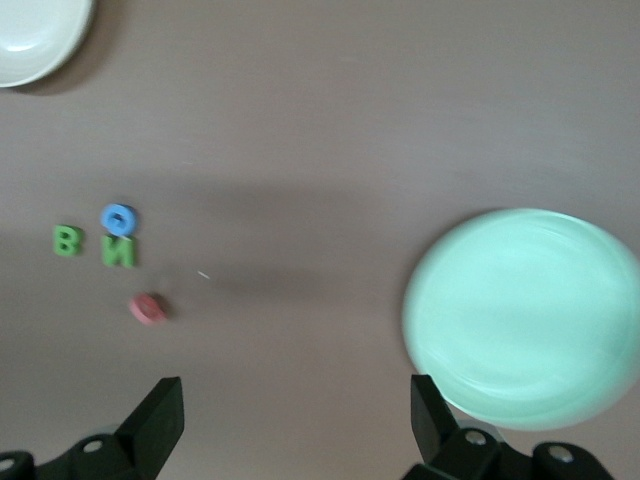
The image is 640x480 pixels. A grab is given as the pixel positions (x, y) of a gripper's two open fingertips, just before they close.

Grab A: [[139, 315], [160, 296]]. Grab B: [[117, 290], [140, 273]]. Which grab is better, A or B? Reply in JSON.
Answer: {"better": "A", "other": "misses"}

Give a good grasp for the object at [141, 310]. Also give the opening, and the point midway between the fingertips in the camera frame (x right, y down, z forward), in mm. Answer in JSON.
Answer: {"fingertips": [[132, 286], [168, 326]], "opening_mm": 56, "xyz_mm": [-178, 67, 398]}

